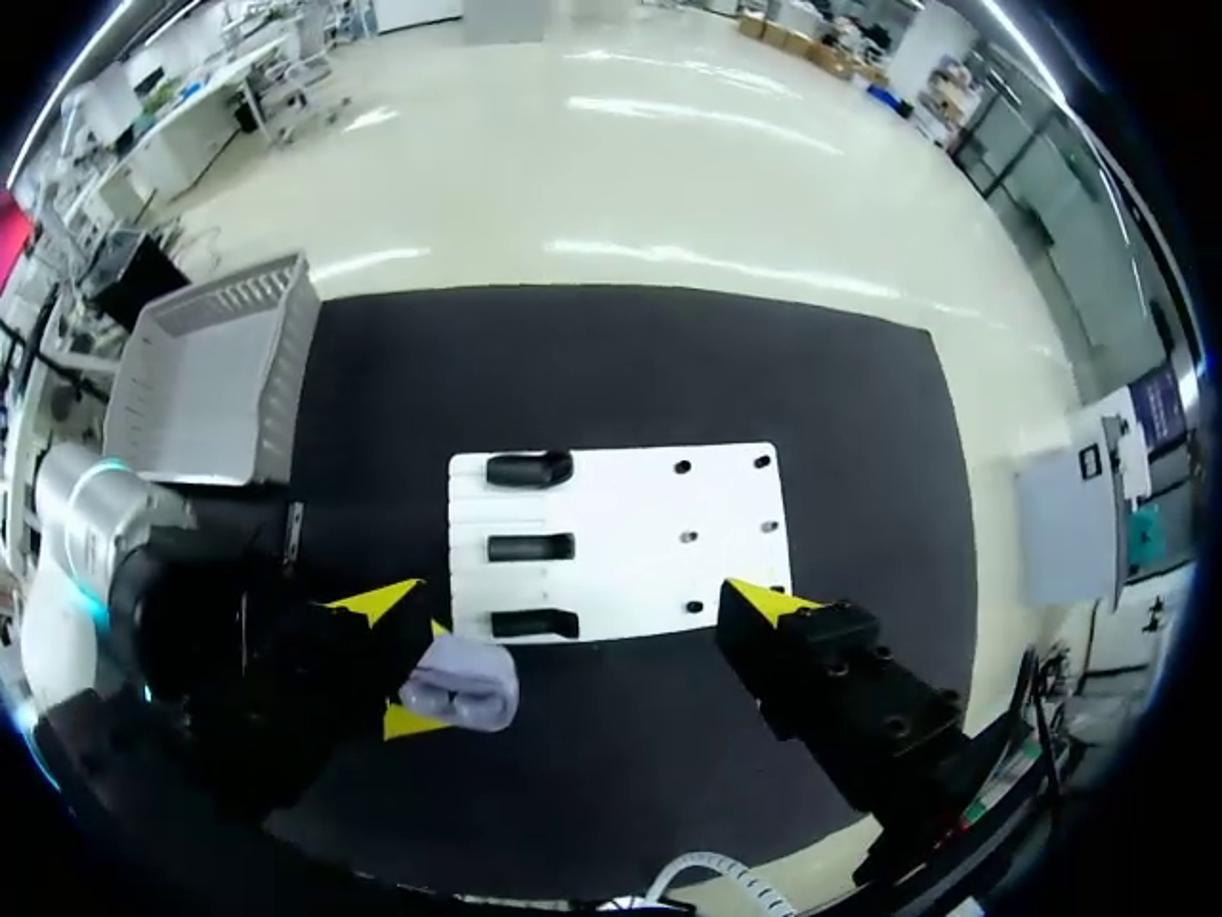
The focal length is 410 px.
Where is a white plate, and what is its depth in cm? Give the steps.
Pixel: (650, 526)
Edge pixels: (614, 449), (622, 638)
Size in pixels = √((622 - 614)² + (638 - 449)²) = 189 px
Actual size ≈ 15.9 cm
Distance from the camera = focal length × actual size / size in pixels = 410 × 15.9 / 189 = 34.5 cm
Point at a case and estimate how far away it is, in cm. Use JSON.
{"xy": [468, 681], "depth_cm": 13.3}
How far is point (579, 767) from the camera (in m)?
0.266
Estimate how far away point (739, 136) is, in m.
0.257
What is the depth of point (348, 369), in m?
0.350
